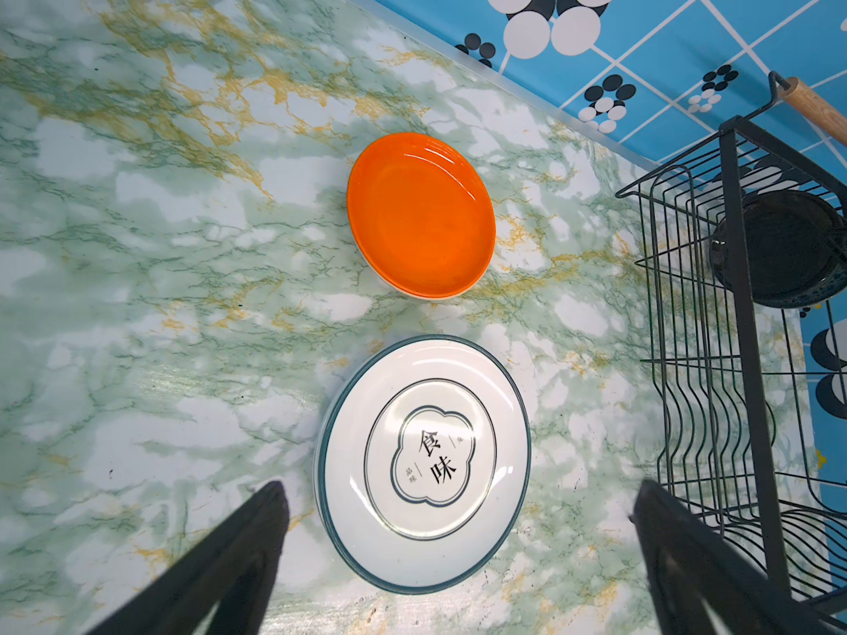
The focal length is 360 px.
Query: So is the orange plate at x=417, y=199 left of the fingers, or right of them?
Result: left
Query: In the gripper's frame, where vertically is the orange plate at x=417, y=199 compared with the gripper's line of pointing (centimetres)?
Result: up 1.0
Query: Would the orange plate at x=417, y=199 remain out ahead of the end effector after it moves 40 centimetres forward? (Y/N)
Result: N
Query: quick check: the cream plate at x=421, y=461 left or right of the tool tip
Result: left
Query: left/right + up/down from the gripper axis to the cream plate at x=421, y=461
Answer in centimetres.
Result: left 2.6 and down 15.7
